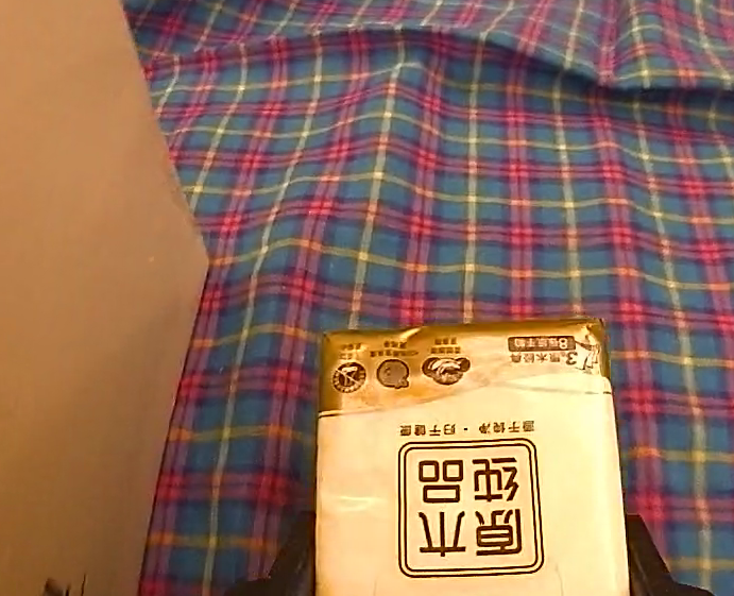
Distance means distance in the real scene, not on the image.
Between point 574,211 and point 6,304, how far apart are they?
153 mm

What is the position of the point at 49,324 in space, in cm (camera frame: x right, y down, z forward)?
(-5.3, 0.3, 10.0)

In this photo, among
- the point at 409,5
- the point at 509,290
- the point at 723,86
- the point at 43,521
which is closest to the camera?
the point at 43,521

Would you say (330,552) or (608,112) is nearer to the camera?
(330,552)

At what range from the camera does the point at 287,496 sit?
0.465 feet

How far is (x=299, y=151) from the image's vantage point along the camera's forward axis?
8.19 inches

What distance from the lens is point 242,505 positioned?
5.61 inches

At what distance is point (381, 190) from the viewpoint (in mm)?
188

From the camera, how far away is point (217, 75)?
0.776 feet

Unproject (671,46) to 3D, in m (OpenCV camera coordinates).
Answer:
(0.105, -0.093, 0.204)

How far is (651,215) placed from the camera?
7.23 inches

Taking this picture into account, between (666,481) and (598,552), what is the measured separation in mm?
57

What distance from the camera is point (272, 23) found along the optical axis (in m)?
0.248

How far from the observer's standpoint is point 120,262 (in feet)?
0.415

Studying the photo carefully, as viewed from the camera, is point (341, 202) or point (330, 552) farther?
point (341, 202)

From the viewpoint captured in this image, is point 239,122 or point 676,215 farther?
point 239,122

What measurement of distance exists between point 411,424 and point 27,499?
0.065 metres

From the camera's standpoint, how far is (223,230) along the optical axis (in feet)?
0.631

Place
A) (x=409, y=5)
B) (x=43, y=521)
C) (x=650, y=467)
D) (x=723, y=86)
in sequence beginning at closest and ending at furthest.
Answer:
1. (x=43, y=521)
2. (x=650, y=467)
3. (x=723, y=86)
4. (x=409, y=5)

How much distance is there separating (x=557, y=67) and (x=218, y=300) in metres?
0.135

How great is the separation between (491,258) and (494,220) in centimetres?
1.4

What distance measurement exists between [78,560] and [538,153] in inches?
6.77

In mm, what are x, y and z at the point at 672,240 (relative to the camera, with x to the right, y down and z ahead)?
(90, -18, 179)
